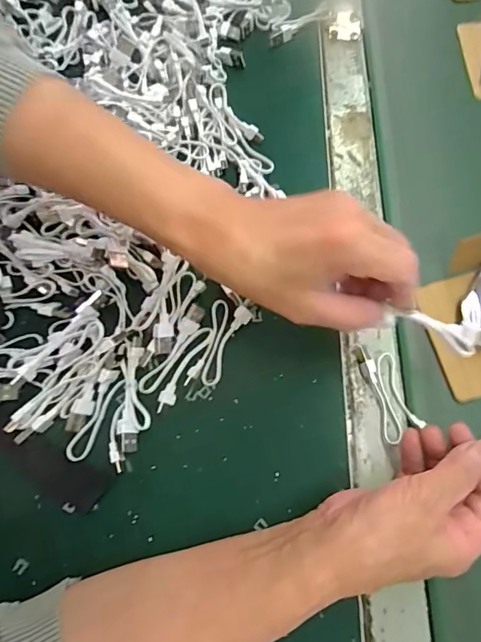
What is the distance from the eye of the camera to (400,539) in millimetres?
226

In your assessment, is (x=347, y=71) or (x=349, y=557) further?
(x=347, y=71)

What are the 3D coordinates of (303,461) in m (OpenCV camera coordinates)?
(0.048, 0.097, 0.317)

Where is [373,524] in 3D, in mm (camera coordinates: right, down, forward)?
(72, 106, 232)

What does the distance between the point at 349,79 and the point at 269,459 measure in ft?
1.135

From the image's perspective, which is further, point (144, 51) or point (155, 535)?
point (144, 51)

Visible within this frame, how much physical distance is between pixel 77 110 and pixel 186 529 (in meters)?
0.265

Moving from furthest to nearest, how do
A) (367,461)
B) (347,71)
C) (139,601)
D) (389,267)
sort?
(347,71) → (367,461) → (139,601) → (389,267)

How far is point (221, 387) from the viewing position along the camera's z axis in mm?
340

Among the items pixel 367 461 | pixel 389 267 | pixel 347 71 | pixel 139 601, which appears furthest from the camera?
pixel 347 71

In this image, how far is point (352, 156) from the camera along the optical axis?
382mm

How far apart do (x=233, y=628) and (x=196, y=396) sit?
5.67 inches

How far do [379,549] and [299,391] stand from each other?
0.411ft

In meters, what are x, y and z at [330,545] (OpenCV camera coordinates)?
(0.050, 0.117, 0.238)

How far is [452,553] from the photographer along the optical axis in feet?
0.765

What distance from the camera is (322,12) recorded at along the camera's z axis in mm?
412

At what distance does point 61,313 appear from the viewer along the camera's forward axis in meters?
0.365

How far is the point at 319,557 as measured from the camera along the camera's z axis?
0.238 metres

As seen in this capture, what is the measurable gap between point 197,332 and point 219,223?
0.419ft

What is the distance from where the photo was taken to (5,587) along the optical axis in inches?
12.80

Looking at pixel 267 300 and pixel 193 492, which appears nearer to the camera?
pixel 267 300

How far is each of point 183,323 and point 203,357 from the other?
0.095ft

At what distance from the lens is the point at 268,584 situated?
24.5 cm
